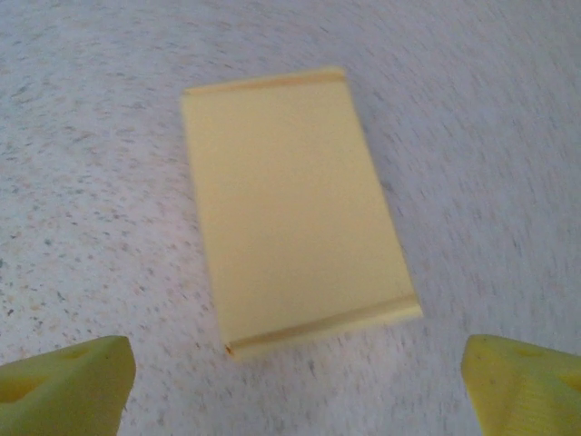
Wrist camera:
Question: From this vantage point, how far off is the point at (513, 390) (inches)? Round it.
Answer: 3 in

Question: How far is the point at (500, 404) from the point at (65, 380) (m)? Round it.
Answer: 0.09 m

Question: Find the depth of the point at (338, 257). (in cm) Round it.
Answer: 19 cm

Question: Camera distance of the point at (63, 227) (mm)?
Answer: 214 mm

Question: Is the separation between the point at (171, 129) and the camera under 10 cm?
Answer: no

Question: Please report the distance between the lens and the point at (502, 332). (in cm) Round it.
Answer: 23 cm

